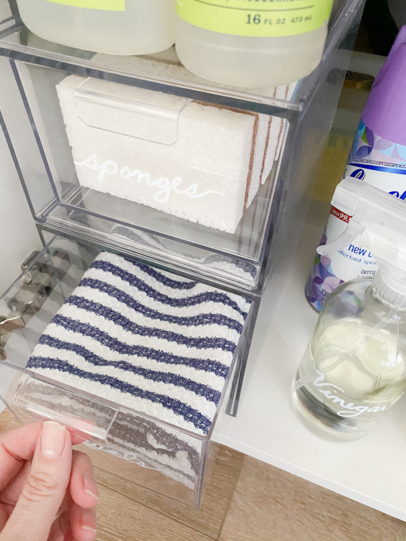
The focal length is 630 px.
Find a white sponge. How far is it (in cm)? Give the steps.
Pixel: (164, 150)
Endpoints: (62, 111), (258, 184)
Size in the image = sqrt((258 - 62)^2 + (184 - 111)^2) = 209 px
Actual size ≈ 11.3 cm
Depth = focal length * actual size / size in the image = 630 * 11.3 / 209 = 34.1 cm
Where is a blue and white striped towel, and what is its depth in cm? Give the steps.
Pixel: (145, 341)
Endpoints: (49, 323), (232, 357)
Size in the image = sqrt((232 - 49)^2 + (357 - 323)^2) = 186 px
Actual size ≈ 11.8 cm
Depth = focal length * actual size / size in the image = 630 * 11.8 / 186 = 40.0 cm
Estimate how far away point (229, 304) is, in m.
0.398
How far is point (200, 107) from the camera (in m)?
0.319
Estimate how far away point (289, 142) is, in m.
0.304
